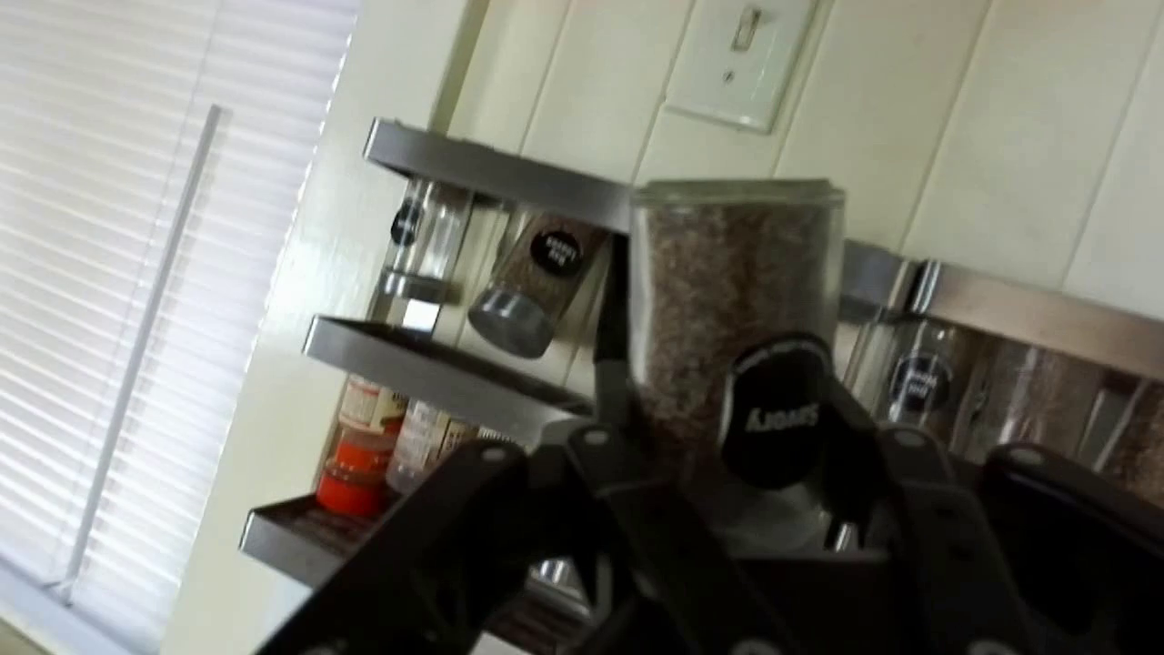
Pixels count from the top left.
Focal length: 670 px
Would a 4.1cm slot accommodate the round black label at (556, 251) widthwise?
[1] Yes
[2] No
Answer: 1
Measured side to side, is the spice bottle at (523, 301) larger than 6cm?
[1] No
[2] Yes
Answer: 1
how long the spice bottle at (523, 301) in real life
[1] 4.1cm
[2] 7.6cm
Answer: 2
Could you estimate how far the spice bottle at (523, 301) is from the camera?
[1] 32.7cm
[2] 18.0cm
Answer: 1
